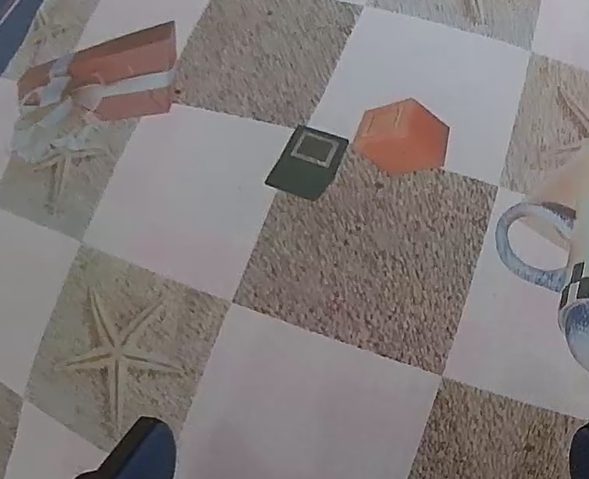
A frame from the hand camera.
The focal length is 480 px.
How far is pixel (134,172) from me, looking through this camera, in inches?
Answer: Somewhere near 6.7 inches.
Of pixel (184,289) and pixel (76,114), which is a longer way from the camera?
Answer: Pixel (76,114) is the more distant one.
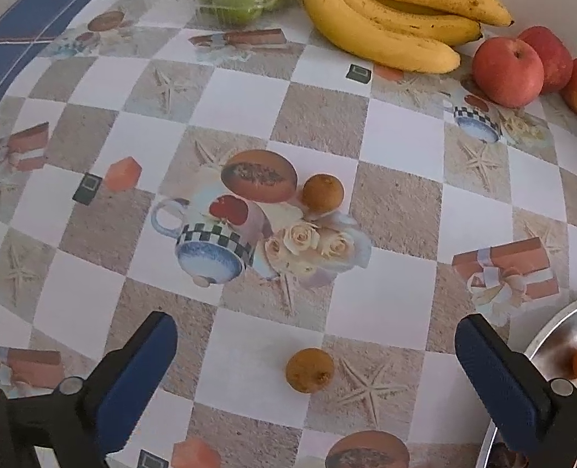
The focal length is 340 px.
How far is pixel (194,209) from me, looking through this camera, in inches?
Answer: Somewhere near 8.7 inches.
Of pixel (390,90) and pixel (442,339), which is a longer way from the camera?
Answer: Pixel (390,90) is the more distant one.
